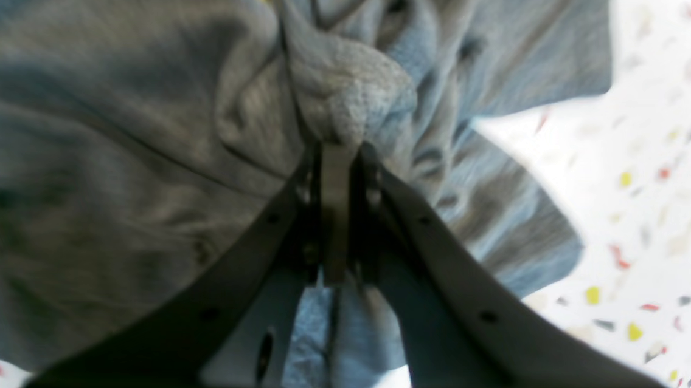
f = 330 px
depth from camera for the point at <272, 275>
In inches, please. The point at <272, 275> sits about 2.7 in away.
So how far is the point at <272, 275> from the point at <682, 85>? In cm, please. 26.2 cm or so.
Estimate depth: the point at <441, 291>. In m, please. Maybe 0.062 m.
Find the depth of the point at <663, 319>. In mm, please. Somewhere near 203 mm.
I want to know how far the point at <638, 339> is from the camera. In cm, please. Close to 20.2 cm.
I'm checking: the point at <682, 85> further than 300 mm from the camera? No.
